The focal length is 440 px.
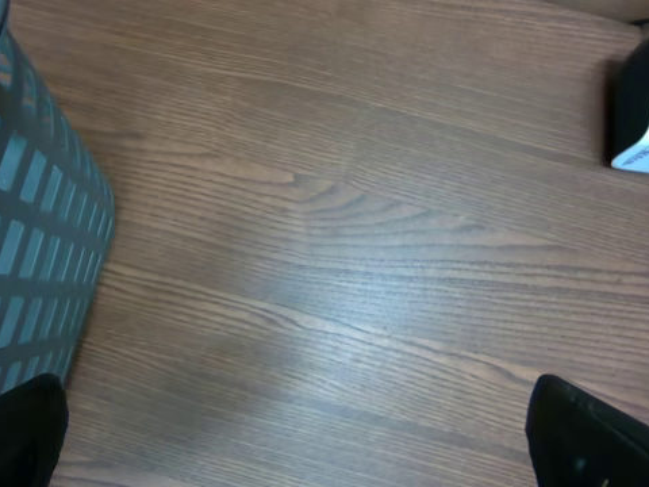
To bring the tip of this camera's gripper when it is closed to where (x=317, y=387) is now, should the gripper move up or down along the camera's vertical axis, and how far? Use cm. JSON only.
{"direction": "down", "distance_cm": 9.2}

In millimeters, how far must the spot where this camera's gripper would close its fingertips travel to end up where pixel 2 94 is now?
177

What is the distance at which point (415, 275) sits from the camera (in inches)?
16.15

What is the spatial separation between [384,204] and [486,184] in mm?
102

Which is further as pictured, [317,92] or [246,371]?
[317,92]

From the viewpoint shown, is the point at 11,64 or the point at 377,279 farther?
the point at 377,279

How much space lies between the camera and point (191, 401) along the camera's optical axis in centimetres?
36.8

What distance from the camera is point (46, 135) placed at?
218mm

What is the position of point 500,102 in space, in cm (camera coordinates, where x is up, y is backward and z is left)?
(14.0, -44.9, -17.4)

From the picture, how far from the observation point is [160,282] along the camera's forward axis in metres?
0.380

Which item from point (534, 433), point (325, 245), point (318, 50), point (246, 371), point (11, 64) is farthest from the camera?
point (318, 50)

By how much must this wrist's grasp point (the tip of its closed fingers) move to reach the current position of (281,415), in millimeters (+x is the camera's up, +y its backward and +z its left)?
(-115, -281, 29)

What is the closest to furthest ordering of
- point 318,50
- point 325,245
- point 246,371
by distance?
1. point 246,371
2. point 325,245
3. point 318,50

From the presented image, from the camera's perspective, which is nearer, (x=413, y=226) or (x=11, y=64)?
(x=11, y=64)

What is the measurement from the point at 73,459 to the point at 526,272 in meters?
0.433

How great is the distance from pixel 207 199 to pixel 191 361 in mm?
145

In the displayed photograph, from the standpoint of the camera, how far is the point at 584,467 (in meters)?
0.075

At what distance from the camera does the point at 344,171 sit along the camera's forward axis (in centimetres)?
41.7

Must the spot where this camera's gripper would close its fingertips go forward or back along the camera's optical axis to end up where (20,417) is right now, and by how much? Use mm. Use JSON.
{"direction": "back", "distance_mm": 18}

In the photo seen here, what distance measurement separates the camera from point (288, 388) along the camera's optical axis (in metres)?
0.380

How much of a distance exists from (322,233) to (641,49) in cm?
33.5

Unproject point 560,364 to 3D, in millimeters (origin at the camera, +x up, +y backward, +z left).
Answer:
(-110, -415, -214)

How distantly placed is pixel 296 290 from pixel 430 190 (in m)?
0.159

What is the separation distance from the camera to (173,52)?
415 mm

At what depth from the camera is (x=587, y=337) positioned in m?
0.422

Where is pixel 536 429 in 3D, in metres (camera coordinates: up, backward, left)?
(-0.037, -0.089, -0.042)

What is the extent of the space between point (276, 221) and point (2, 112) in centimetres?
24.7
